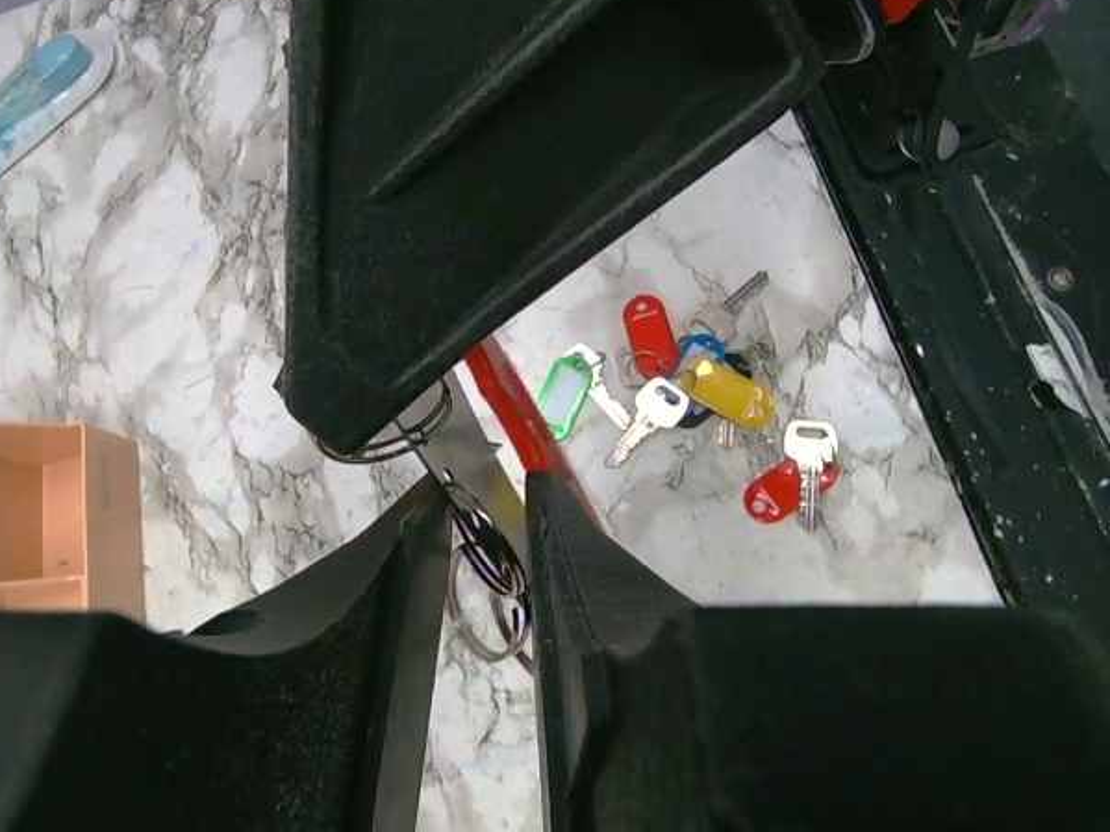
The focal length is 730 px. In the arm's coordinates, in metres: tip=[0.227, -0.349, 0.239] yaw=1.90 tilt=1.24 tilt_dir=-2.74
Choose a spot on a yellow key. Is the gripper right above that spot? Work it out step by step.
Yellow key: pixel (712, 382)
Going straight down, the gripper lands at: (488, 487)
Gap right in the picture ≈ 0.064 m
Gap up in the picture ≈ 0.097 m
Picture right, in the arm's axes = (cos(yaw), sin(yaw)) = (cos(1.90), sin(1.90)) = (-0.323, 0.946)
Picture up, in the arm's axes = (-sin(yaw), cos(yaw)) = (-0.946, -0.323)
Move = gap right * picture right + gap up * picture up = 0.064 * (-0.323, 0.946) + 0.097 * (-0.946, -0.323) = (-0.112, 0.029) m
New position = tip + move = (0.227, -0.349) + (-0.112, 0.029) = (0.115, -0.320) m
Length of the move = sqrt((-0.112)^2 + 0.029^2) = 0.116 m
Lined up (within 0.02 m)? 0.116 >= 0.02, so no
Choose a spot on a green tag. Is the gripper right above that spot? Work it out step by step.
Green tag: pixel (567, 382)
Going straight down, the gripper lands at: (488, 487)
Gap right in the picture ≈ -0.009 m, ignoring height (the point only appears right of the landing spot because of the viewpoint)
Gap up in the picture ≈ 0.106 m
Picture right, in the arm's axes = (cos(yaw), sin(yaw)) = (cos(1.90), sin(1.90)) = (-0.323, 0.946)
Picture up, in the arm's axes = (-sin(yaw), cos(yaw)) = (-0.946, -0.323)
Move = gap right * picture right + gap up * picture up = -0.009 * (-0.323, 0.946) + 0.106 * (-0.946, -0.323) = (-0.097, -0.043) m
New position = tip + move = (0.227, -0.349) + (-0.097, -0.043) = (0.130, -0.392) m
Length of the move = sqrt((-0.097)^2 + (-0.043)^2) = 0.106 m
Lined up (within 0.02 m)? 0.106 >= 0.02, so no
